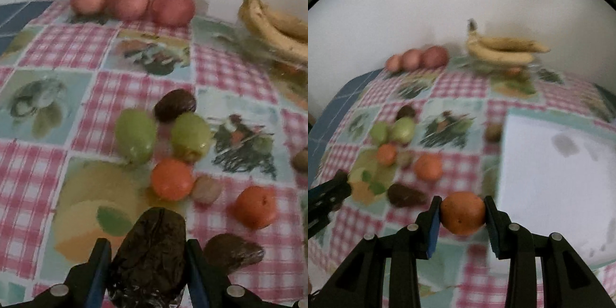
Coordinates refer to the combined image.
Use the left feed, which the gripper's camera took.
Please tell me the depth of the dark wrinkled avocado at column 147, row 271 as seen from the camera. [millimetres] Somewhere near 88 mm.
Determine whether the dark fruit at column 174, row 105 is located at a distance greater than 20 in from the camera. Nope.
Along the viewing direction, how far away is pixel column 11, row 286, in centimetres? It's about 14.8 cm away.
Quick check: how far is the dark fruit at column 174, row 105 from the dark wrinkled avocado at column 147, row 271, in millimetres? Straight line: 186 mm.
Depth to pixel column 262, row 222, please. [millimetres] Roughly 190 mm from the viewpoint.
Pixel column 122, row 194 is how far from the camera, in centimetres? I'd estimate 21.0 cm.
